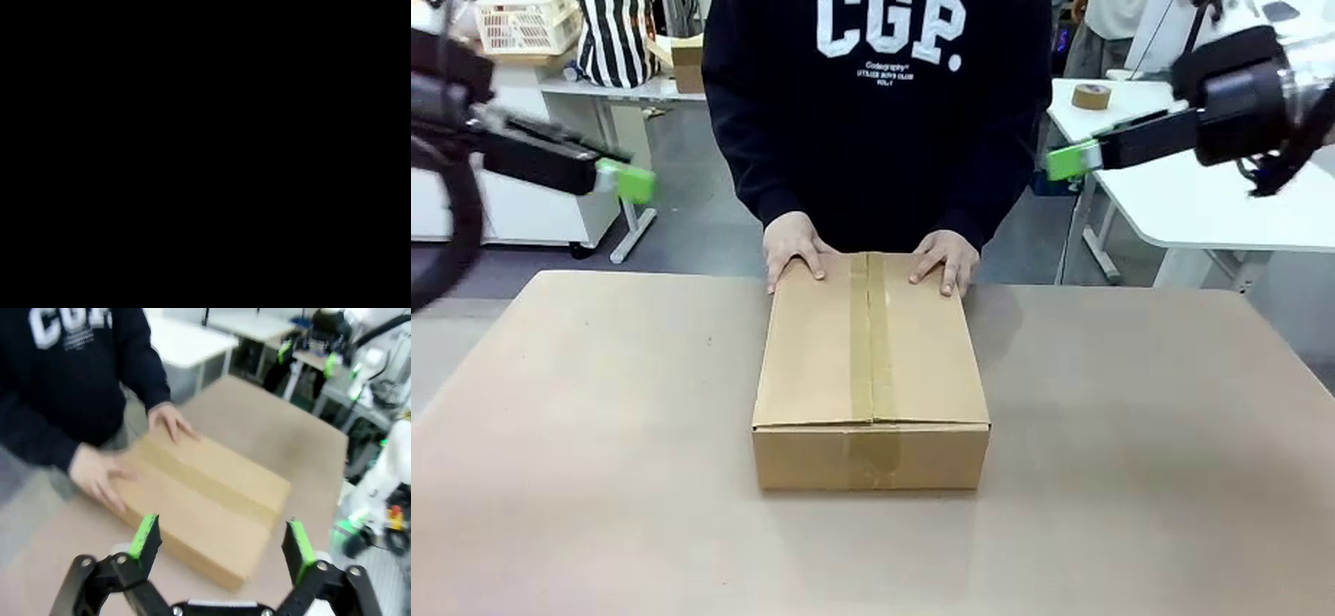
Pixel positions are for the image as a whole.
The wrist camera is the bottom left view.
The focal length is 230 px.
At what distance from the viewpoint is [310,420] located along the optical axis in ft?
2.833

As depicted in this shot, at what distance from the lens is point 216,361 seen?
8.585ft

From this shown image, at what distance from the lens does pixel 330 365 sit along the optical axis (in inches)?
12.60

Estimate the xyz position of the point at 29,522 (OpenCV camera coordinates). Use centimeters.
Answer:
(-112.0, 36.5, 115.0)

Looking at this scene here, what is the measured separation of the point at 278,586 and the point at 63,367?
678mm

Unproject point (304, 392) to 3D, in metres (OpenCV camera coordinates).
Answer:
(1.155, -0.852, 2.489)

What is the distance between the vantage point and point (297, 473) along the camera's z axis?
26.21 inches

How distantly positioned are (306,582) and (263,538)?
13.18 inches

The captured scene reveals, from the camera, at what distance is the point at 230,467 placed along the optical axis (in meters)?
0.504

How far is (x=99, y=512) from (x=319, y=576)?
526 millimetres

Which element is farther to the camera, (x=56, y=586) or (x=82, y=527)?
(x=82, y=527)

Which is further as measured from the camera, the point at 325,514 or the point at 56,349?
the point at 325,514

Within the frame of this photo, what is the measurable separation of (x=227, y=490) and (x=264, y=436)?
0.357 m

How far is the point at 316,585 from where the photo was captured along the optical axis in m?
0.079

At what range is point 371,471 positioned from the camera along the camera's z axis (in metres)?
0.645

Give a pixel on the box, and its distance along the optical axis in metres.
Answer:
(205, 494), 0.453 metres

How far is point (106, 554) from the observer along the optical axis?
0.449 m

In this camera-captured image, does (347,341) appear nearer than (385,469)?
Yes
